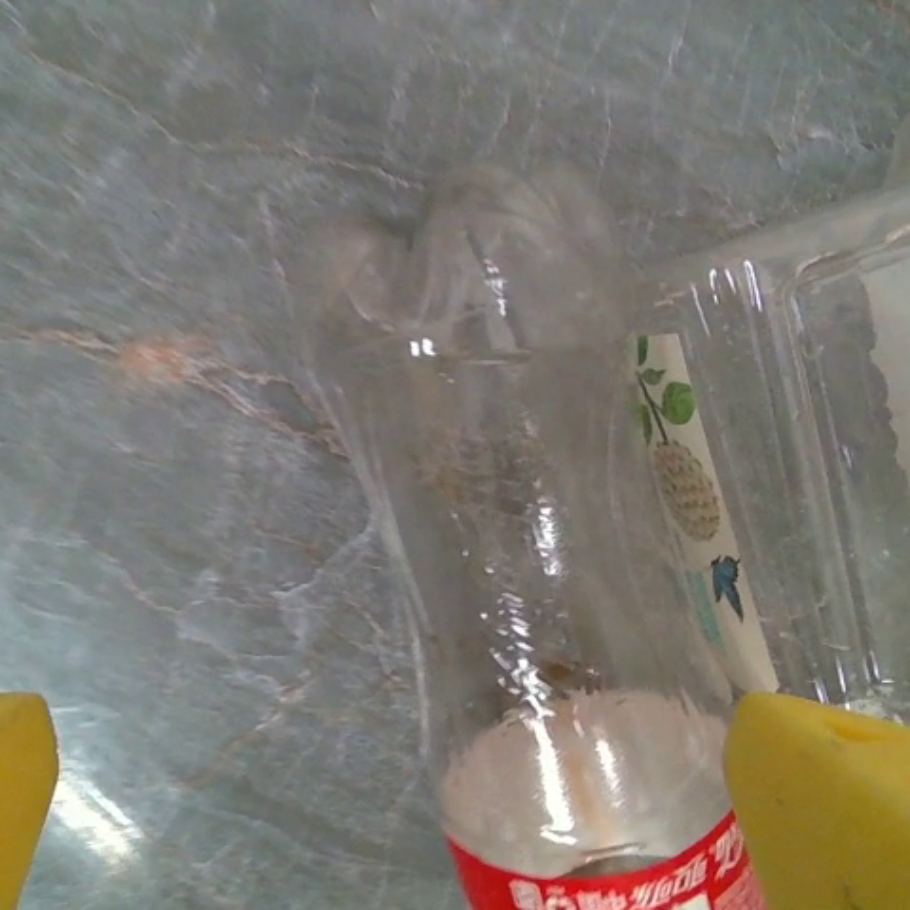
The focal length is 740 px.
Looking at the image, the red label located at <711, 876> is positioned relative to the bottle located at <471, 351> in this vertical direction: down.
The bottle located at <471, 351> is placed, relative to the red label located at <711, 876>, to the left in this shot.
